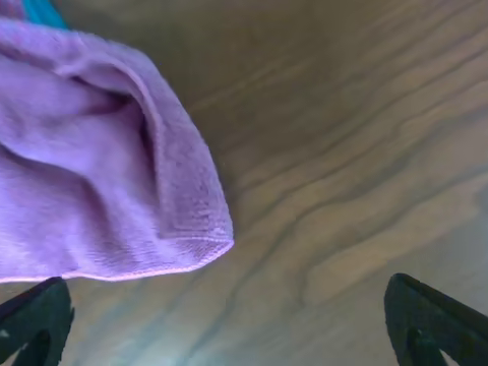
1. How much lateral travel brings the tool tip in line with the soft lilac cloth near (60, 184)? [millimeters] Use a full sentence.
For the fingers to line up with the soft lilac cloth near (60, 184), the hand should shift 88 millimeters left.
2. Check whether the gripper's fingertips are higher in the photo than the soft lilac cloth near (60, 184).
No.
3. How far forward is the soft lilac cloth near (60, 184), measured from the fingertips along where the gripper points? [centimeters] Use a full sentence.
Along the tool axis, the soft lilac cloth near (60, 184) sits beyond the tool tip by 9.0 centimeters.
